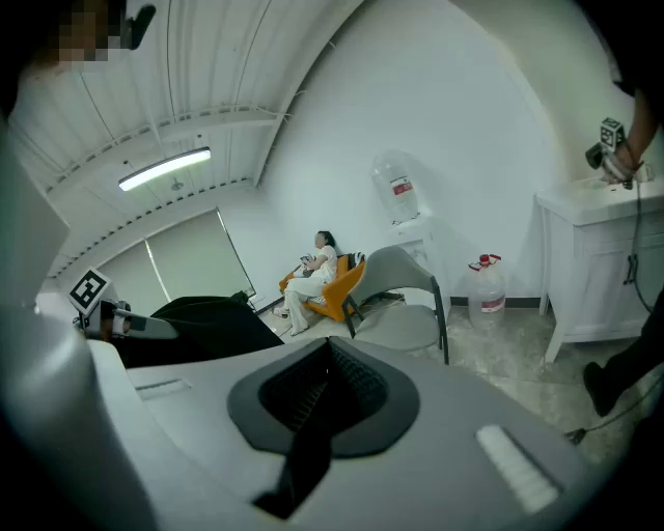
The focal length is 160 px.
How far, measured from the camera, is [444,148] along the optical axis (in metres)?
0.770

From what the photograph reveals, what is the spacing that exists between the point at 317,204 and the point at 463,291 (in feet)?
6.115

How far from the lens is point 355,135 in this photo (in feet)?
3.931

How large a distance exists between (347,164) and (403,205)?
2.619 ft

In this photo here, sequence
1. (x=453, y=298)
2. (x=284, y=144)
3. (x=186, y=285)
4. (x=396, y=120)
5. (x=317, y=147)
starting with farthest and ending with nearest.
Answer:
(x=186, y=285)
(x=284, y=144)
(x=317, y=147)
(x=453, y=298)
(x=396, y=120)

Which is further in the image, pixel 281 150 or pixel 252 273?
pixel 252 273

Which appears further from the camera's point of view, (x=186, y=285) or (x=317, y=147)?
(x=186, y=285)

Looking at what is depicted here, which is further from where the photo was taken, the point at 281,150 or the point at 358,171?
the point at 281,150

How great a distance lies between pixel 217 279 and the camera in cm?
282.1

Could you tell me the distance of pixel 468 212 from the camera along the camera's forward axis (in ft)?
2.741

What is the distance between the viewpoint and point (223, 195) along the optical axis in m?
2.823

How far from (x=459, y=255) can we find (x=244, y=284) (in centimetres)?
353.2

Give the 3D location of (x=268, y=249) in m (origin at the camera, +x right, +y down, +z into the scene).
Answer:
(-1.329, -0.268, 3.249)

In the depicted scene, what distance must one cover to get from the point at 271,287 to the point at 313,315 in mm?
1558

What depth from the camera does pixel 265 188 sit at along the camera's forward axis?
298.2 centimetres

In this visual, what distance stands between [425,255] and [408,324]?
1.666ft

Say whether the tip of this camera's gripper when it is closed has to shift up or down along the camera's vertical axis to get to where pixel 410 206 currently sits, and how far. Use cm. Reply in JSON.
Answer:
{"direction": "up", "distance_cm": 43.3}

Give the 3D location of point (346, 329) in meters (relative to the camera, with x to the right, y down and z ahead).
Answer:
(0.169, 0.716, 1.589)

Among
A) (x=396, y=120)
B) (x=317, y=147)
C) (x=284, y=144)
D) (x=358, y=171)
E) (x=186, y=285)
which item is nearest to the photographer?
(x=396, y=120)

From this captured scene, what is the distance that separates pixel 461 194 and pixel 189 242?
4129 mm

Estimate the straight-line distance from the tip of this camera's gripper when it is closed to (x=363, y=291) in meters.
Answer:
0.882

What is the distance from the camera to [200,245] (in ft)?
8.825

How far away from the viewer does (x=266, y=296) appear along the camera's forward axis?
3.176 m

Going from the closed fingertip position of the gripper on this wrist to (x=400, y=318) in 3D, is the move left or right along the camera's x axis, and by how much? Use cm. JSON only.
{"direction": "right", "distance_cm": 39.0}

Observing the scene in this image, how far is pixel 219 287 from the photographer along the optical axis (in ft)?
9.279

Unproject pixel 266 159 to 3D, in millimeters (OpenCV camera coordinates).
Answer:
(-1136, -1829, 2400)

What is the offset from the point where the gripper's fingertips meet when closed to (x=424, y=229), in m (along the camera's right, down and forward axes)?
(0.620, -0.261, 0.812)
